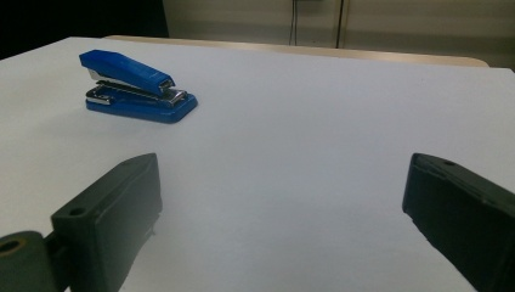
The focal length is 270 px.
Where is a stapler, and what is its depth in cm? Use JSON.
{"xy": [133, 94], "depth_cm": 28.9}
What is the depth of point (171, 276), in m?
0.145
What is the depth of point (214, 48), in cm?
45.6
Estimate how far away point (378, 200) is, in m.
0.176
